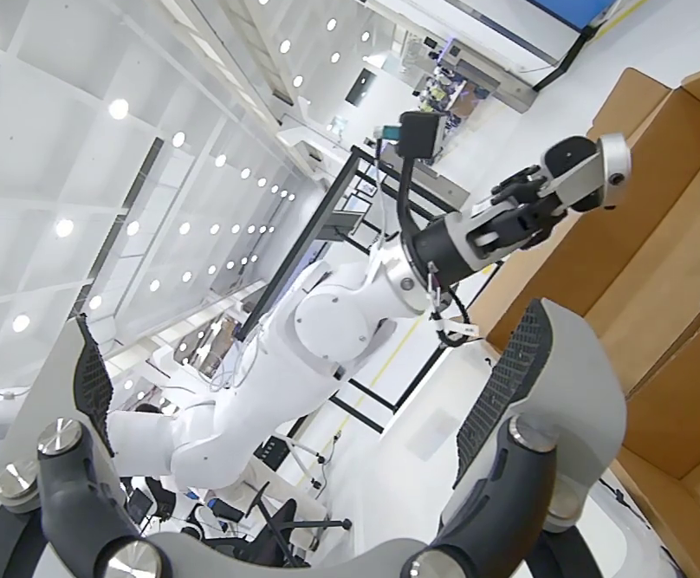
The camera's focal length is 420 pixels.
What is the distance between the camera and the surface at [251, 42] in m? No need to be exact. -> 4.4 metres
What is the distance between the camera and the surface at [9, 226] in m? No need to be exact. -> 3.2 metres
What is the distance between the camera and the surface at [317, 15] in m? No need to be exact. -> 4.6 metres
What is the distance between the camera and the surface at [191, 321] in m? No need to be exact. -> 5.4 metres
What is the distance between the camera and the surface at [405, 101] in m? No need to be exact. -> 4.7 metres
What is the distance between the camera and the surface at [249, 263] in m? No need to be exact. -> 5.8 metres
